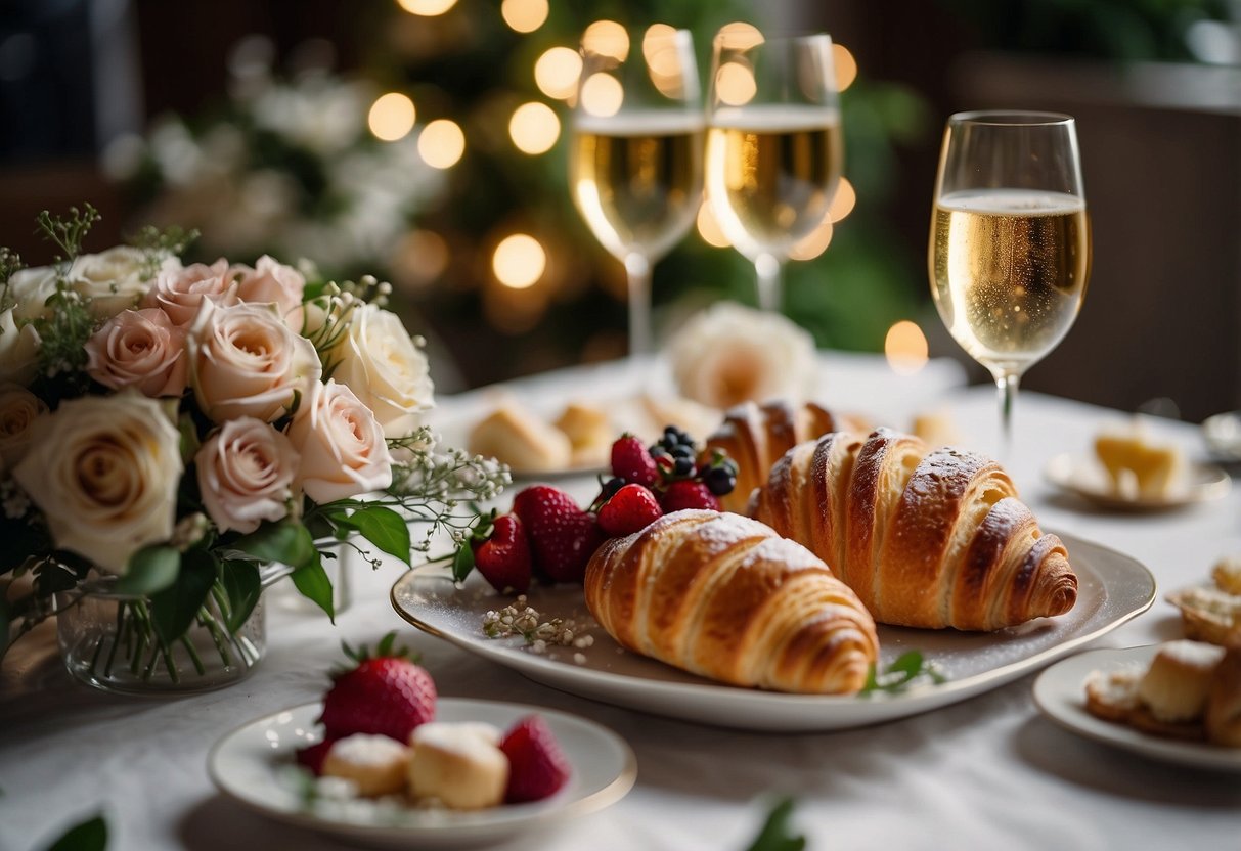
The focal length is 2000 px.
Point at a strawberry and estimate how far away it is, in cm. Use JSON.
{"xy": [379, 695], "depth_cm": 78.6}
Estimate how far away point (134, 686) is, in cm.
88.7
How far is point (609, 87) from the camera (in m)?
1.289
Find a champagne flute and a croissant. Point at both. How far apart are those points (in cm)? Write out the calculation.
Champagne flute: pixel (1009, 240), depth ≈ 95.5 cm
Croissant: pixel (919, 530), depth ≈ 88.1 cm
Gap across the image ≈ 14.4 cm
Depth gap = 95.5 - 88.1 = 7.4 cm
Distance = √(gap across the image² + depth gap²) = √(14.4² + 7.4²) = 16.2 cm
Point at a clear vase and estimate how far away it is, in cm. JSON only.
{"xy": [138, 651], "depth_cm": 88.4}
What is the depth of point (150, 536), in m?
0.797
